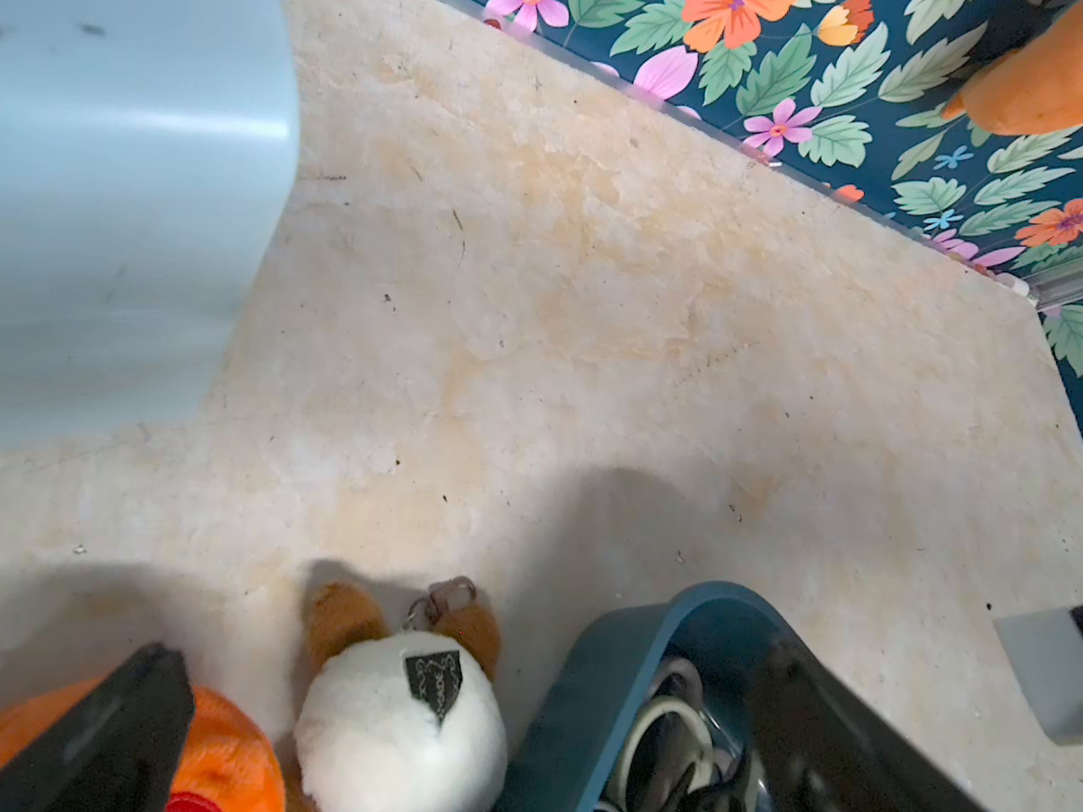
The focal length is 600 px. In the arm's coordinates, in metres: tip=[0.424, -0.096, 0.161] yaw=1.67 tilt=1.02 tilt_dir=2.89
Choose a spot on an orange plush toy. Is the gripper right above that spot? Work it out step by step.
Orange plush toy: at (218, 758)
Spot straight below the gripper: (277, 657)
Gap right in the picture ≈ -0.036 m
Gap up in the picture ≈ -0.010 m
Picture right, in the arm's axes = (cos(yaw), sin(yaw)) = (cos(1.67), sin(1.67)) = (-0.099, 0.995)
Picture up, in the arm's axes = (-sin(yaw), cos(yaw)) = (-0.995, -0.099)
Move = gap right × picture right + gap up × picture up = -0.036 × (-0.099, 0.995) + (-0.010) × (-0.995, -0.099) = (0.014, -0.035) m
New position = tip + move = (0.424, -0.096) + (0.014, -0.035) = (0.438, -0.131) m
Length of the move = √(0.014² + (-0.035)²) = 0.038 m
Lined up (within 0.02 m)? 0.038 ≥ 0.02, so no
